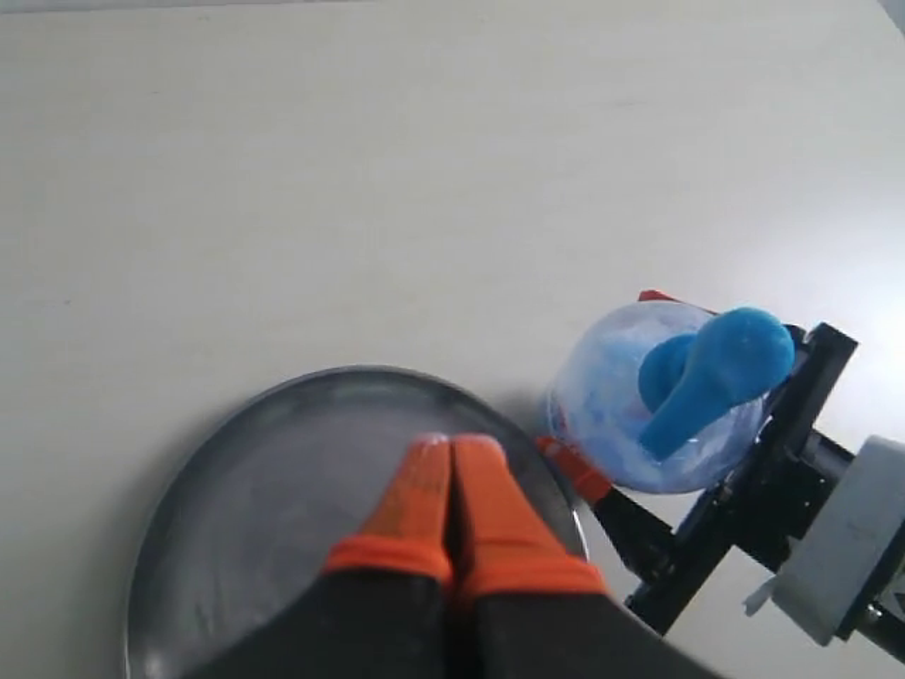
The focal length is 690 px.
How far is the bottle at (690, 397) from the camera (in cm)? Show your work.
Actual size: about 8.4 cm
Opposite edges: (587, 332), (755, 438)
Apparent size = sqrt((755 - 587)^2 + (438 - 332)^2) = 199 px
Distance = focal length * actual size / apparent size = 690 * 8.4 / 199 = 29.1 cm
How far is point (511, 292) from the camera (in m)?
0.52
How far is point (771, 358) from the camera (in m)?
0.22
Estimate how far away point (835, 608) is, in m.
0.24
